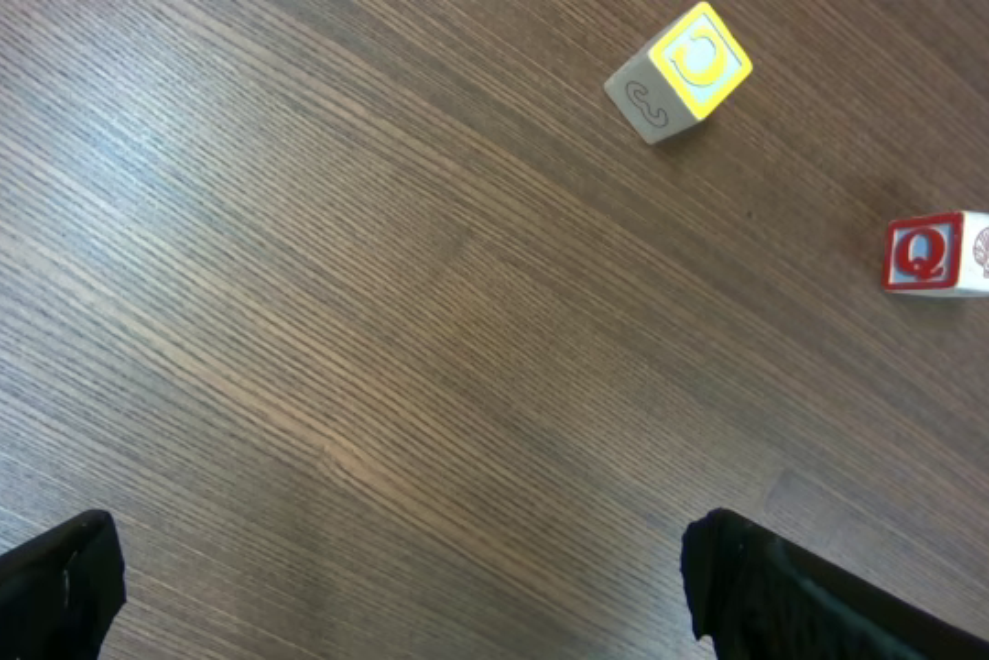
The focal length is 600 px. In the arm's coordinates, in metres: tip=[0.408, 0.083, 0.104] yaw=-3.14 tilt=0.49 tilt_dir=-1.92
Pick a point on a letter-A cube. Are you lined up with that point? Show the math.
Letter-A cube: at (682, 74)
Spot straight below the gripper: (351, 426)
Offset right in the picture ≈ 0.106 m
Offset up in the picture ≈ 0.121 m
Picture right, in the arm's axes = (cos(yaw), sin(yaw)) = (cos(-3.14), sin(-3.14)) = (-1.000, -0.002)
Picture up, in the arm's axes = (-sin(yaw), cos(yaw)) = (0.002, -1.000)
Move = offset right · picture right + offset up · picture up = 0.106 · (-1.000, -0.002) + 0.121 · (0.002, -1.000) = (-0.106, -0.121) m
Goal = tip + move = (0.408, 0.083) + (-0.106, -0.121) = (0.302, -0.038) m
Length of the move = √((-0.106)² + (-0.121)²) = 0.161 m
Lined up (within 0.02 m)? 0.161 ≥ 0.02, so no
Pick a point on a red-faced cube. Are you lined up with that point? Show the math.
Red-faced cube: at (944, 246)
Spot straight below the gripper: (351, 426)
Offset right in the picture ≈ 0.225 m
Offset up in the picture ≈ 0.069 m
Picture right, in the arm's axes = (cos(yaw), sin(yaw)) = (cos(-3.14), sin(-3.14)) = (-1.000, -0.002)
Picture up, in the arm's axes = (-sin(yaw), cos(yaw)) = (0.002, -1.000)
Move = offset right · picture right + offset up · picture up = 0.225 · (-1.000, -0.002) + 0.069 · (0.002, -1.000) = (-0.225, -0.069) m
Goal = tip + move = (0.408, 0.083) + (-0.225, -0.069) = (0.183, 0.014) m
Length of the move = √((-0.225)² + (-0.069)²) = 0.235 m
Lined up (within 0.02 m)? 0.235 ≥ 0.02, so no
